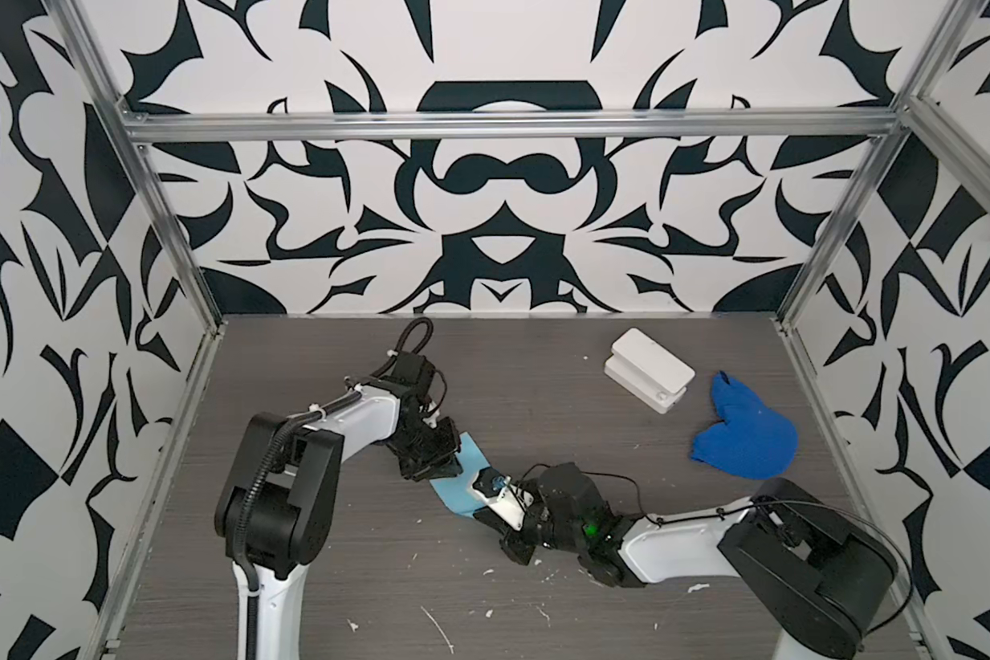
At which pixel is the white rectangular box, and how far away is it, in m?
(650, 372), 1.071 m
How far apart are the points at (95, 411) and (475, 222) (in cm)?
69.6
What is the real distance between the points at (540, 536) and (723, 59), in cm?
74.1
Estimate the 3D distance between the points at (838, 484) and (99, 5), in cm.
133.7
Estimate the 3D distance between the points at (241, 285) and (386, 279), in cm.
29.4
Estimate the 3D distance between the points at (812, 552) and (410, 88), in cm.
81.7
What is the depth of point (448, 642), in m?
0.839
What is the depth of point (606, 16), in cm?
85.8
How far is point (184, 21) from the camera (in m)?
0.855
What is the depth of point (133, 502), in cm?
102.6
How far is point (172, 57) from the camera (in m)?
0.887
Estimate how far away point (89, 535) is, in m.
0.905
